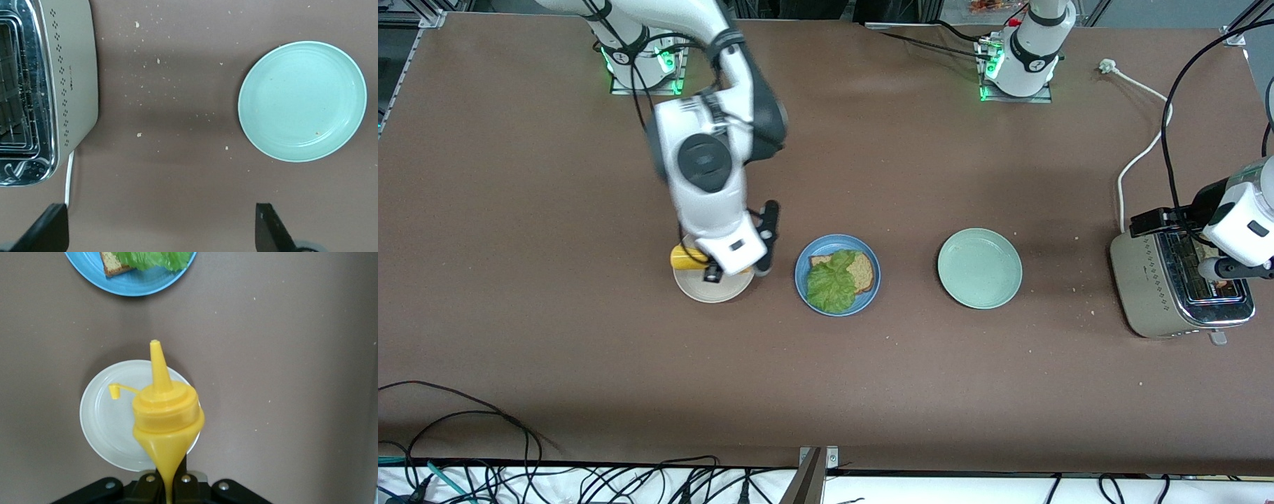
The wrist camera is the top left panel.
The TCP must translate sideways to align with the toaster near (9, 74), by twenty centimetres left.
Depth-wise, along the approach, the toaster near (9, 74) lies in front of the fingers by twenty-two centimetres.
